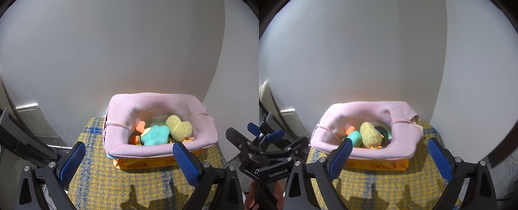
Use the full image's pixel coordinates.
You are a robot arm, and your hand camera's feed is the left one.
Prompt: how about the yellow-and-blue woven cushion @ (130, 185), is it farther than 20 inches from the camera
Response: no

Prompt: how about the pink fabric-lined basket @ (158, 147), is it farther than 20 inches from the camera
Response: no

Prompt: how about the point at (110, 36), is it farther than 22 inches from the camera
Response: no

Prompt: how about the point at (38, 127), is it farther than 43 inches from the camera
Response: no

Prompt: how about the point at (114, 158), is it farther than 6 inches from the camera
Response: yes

